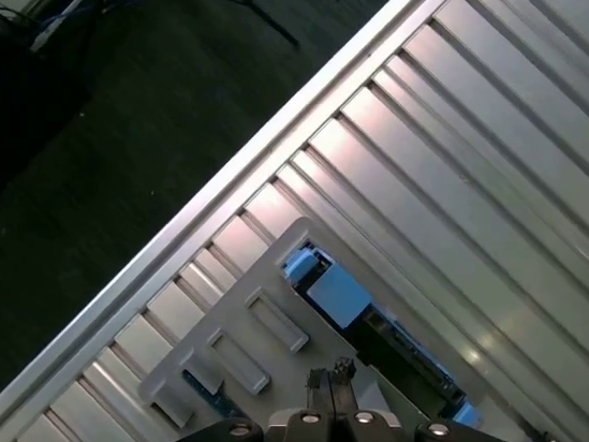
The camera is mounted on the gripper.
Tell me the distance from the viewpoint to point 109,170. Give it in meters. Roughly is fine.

1.19 m.

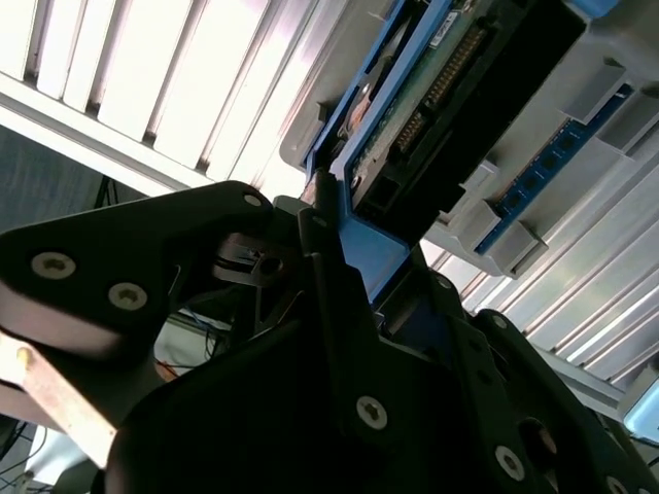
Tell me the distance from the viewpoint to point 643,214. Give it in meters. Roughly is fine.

0.31 m.

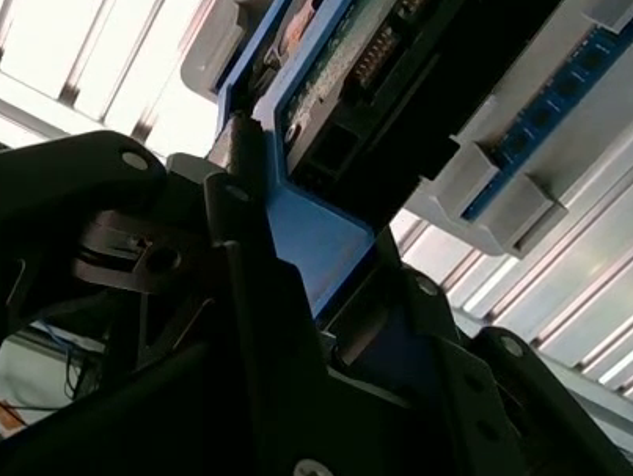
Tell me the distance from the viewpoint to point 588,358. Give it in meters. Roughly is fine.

0.42 m.

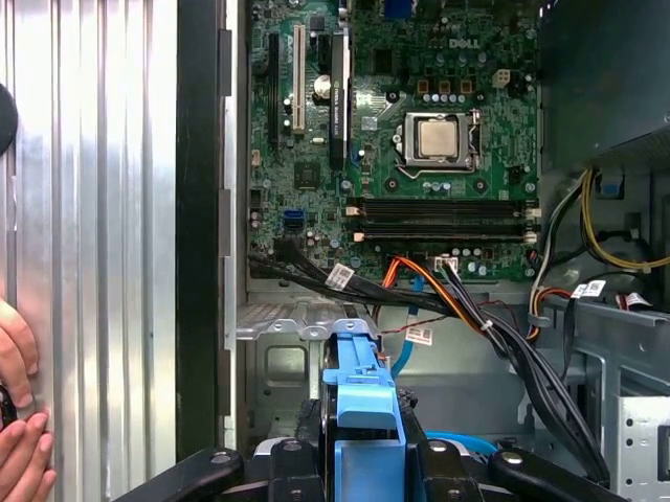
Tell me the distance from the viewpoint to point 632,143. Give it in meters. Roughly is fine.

0.26 m.

